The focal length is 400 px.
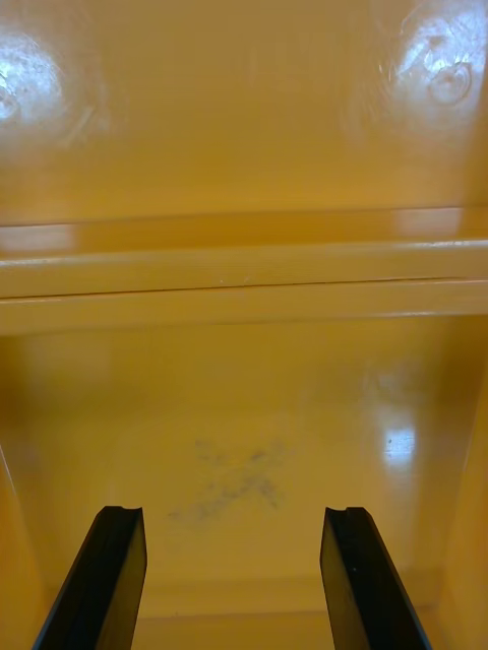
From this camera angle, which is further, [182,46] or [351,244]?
[182,46]

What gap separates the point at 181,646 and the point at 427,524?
7.97 inches

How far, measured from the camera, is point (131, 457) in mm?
255

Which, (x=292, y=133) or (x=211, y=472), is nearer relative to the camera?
(x=292, y=133)

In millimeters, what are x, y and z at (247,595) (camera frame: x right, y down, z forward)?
(9, 207, 303)

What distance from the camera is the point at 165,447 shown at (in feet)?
0.828

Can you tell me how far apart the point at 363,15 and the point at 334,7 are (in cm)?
1.3

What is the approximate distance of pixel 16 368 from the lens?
231mm

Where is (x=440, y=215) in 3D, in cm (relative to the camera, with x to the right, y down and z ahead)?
(9.9, -5.3, 19.3)

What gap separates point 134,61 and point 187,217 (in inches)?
2.83

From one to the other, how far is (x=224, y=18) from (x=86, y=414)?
219 mm

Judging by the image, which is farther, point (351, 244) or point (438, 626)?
point (438, 626)

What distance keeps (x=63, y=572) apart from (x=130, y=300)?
0.252 m

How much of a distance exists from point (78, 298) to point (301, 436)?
16.4 cm

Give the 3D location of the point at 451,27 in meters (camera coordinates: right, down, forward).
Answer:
(0.097, -0.133, 0.177)

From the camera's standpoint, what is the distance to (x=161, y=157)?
0.193 meters

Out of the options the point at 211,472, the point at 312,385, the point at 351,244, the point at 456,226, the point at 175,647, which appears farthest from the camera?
the point at 175,647

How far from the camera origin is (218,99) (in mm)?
184

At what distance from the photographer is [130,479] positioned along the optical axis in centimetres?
26.1

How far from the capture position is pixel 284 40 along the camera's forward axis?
0.177 meters

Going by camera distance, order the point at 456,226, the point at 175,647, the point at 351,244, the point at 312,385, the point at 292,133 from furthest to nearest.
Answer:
1. the point at 175,647
2. the point at 312,385
3. the point at 292,133
4. the point at 456,226
5. the point at 351,244

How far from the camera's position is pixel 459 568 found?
0.280 meters

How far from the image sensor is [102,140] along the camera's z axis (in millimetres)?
189
